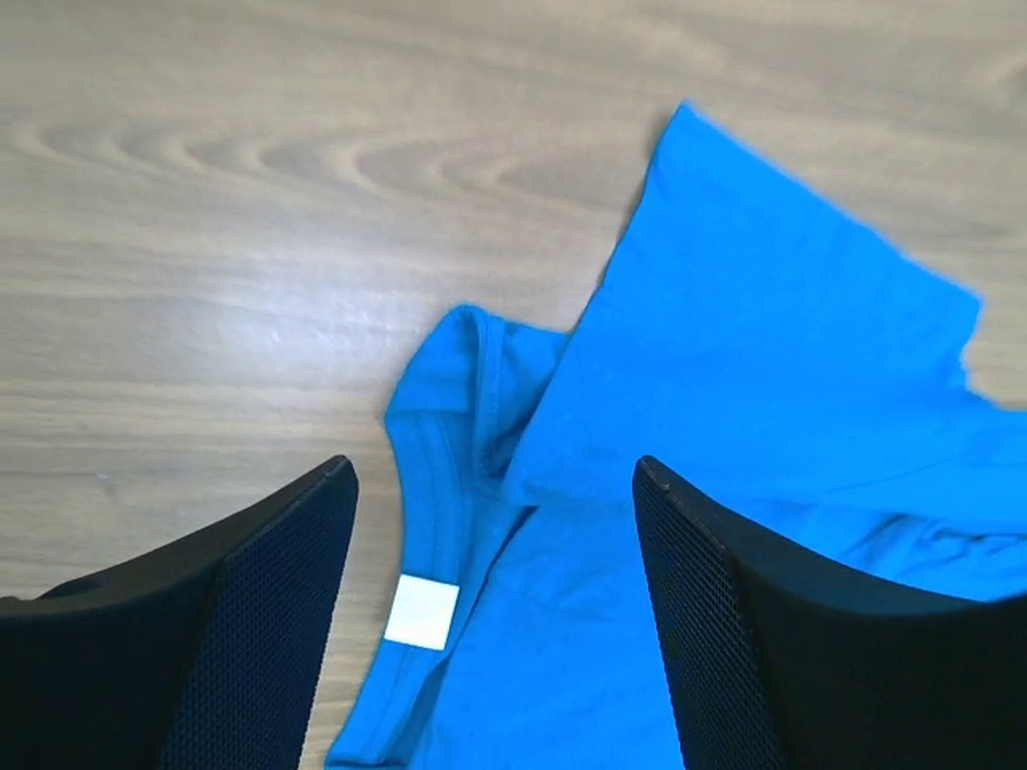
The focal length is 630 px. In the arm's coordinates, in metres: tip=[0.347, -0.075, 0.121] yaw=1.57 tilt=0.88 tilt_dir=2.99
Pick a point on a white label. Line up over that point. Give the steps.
White label: pixel (426, 602)
Where the gripper would land: (458, 437)
Error right in the image: about -0.013 m
Error up in the image: about -0.066 m
Image right, in the arm's axes = (cos(yaw), sin(yaw)) = (cos(1.57), sin(1.57)) = (0.001, 1.000)
Image up, in the arm's axes = (-sin(yaw), cos(yaw)) = (-1.000, 0.001)
Move = error right * image right + error up * image up = -0.013 * (0.001, 1.000) + (-0.066) * (-1.000, 0.001) = (0.066, -0.013) m
New position = tip + move = (0.347, -0.075) + (0.066, -0.013) = (0.413, -0.088) m
Distance to move = sqrt(0.066^2 + (-0.013)^2) = 0.067 m
Lined up before the move (within 0.02 m)? 0.067 >= 0.02, so no
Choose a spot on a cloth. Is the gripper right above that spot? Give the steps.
Cloth: pixel (758, 345)
Where the gripper would land: (458, 437)
Error right in the image: about 0.131 m
Error up in the image: about 0.037 m
Image right, in the arm's axes = (cos(yaw), sin(yaw)) = (cos(1.57), sin(1.57)) = (0.001, 1.000)
Image up, in the arm's axes = (-sin(yaw), cos(yaw)) = (-1.000, 0.001)
Move = error right * image right + error up * image up = 0.131 * (0.001, 1.000) + 0.037 * (-1.000, 0.001) = (-0.037, 0.131) m
New position = tip + move = (0.347, -0.075) + (-0.037, 0.131) = (0.310, 0.056) m
Distance to move = sqrt((-0.037)^2 + 0.131^2) = 0.136 m
Lined up (within 0.02 m)? 0.136 >= 0.02, so no
